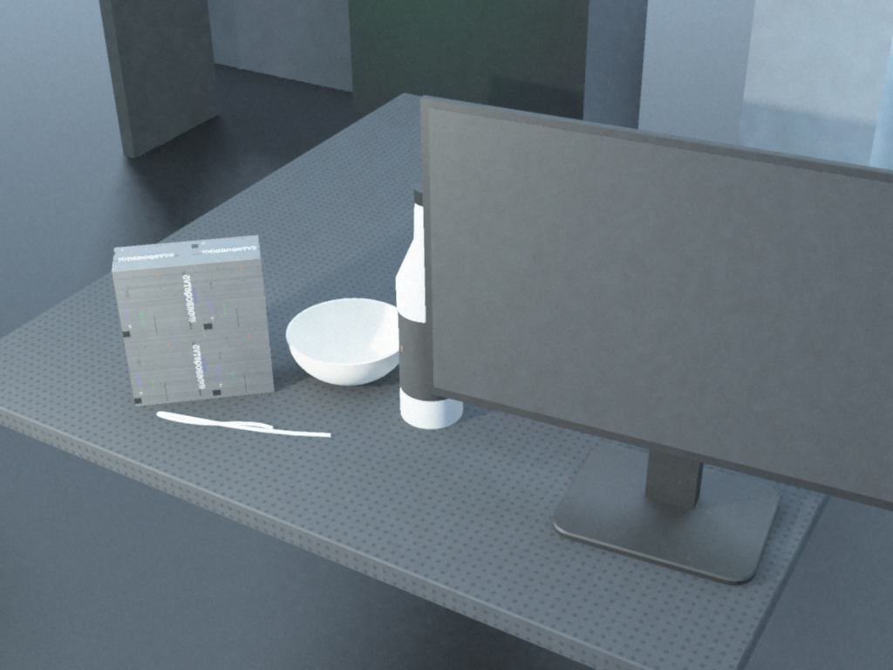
How far away does the monitor at (664, 320) sit from the point where this was shot?
1.23 metres
I'd like to know the distance between the monitor at (664, 320) and the bowl at (345, 340).
0.54 metres
distance camera the bowl at (345, 340)
1.64 metres
Along the viewing direction, how far away is the spot at (517, 291)?
1.29 metres
whether the spot at (568, 579) is farther from the viewer than the spot at (184, 413)
(yes/no)
no
Guess how far the spot at (259, 547) is from the lens.
2.34 metres
What's the z-distance of the box at (194, 319) from the camera?
1.49 metres
I'm wondering how far the box at (194, 319) is from the spot at (773, 322).
0.68 metres
